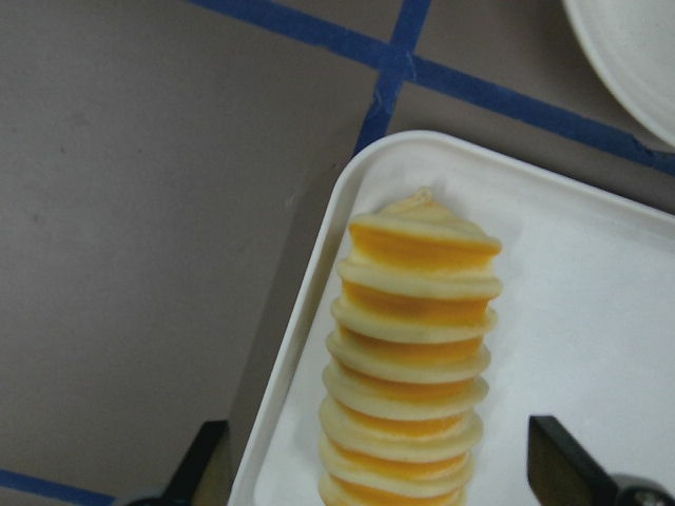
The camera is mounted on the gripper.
Camera-to-spot at column 275, row 224 range?
A. 482 mm
B. 315 mm
C. 206 mm
D. 736 mm
Answer:
C
How far off is the spot at column 258, row 352 from whoever took this picture?
A. 147 mm
B. 223 mm
Answer:
B
what depth is the spot at column 471, row 108 at
A. 92 mm
B. 195 mm
C. 416 mm
D. 43 mm
Answer:
B
Estimate the distance between the camera and the spot at column 177, row 274.
A. 210 mm
B. 118 mm
Answer:
A
